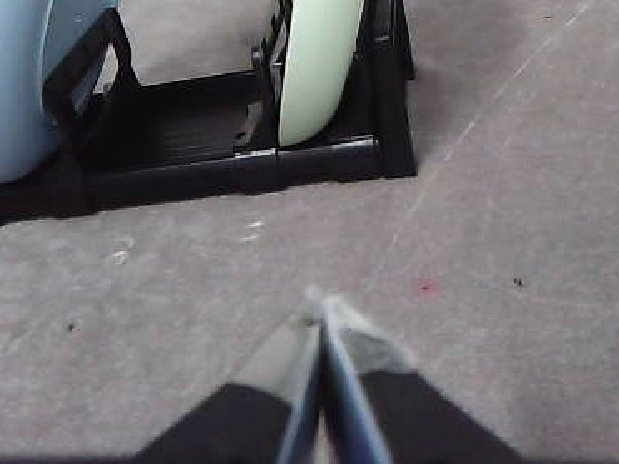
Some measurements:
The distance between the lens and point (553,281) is 29.5 centimeters.
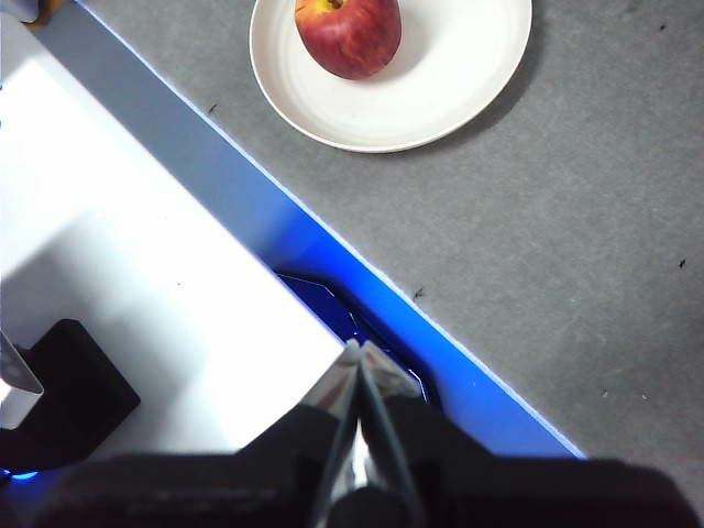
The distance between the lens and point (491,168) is 34.3 centimeters.
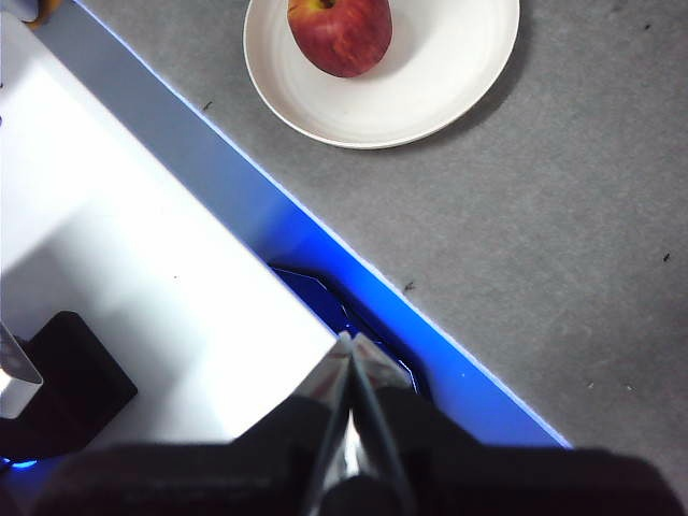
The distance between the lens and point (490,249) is 32.9 centimeters.
